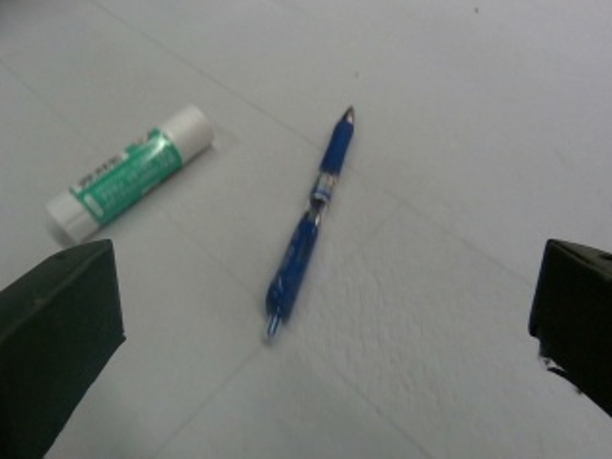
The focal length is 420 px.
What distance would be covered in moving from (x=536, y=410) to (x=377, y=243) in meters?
0.097

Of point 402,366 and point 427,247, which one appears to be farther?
point 427,247

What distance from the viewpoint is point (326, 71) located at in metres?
0.287

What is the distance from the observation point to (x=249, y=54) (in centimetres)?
29.9

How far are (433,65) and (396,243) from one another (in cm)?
14.6

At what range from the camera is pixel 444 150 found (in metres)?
0.248

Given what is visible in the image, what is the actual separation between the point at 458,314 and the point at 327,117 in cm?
14.1

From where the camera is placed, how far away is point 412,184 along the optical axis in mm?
235

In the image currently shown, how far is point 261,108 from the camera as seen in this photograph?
10.58 inches

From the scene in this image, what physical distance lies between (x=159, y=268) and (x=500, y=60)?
26.1 cm

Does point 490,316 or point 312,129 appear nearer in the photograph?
point 490,316

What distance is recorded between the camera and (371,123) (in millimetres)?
260

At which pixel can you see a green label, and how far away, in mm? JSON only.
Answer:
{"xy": [129, 173], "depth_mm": 213}

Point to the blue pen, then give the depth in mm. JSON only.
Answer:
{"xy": [308, 220], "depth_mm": 209}

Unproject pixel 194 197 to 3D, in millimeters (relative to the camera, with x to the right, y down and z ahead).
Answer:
(-63, -18, 232)

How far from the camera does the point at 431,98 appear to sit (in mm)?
271

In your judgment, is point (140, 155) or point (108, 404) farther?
point (140, 155)

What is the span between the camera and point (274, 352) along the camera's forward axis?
18.6 centimetres

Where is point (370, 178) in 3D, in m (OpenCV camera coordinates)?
(0.036, -0.029, 0.237)
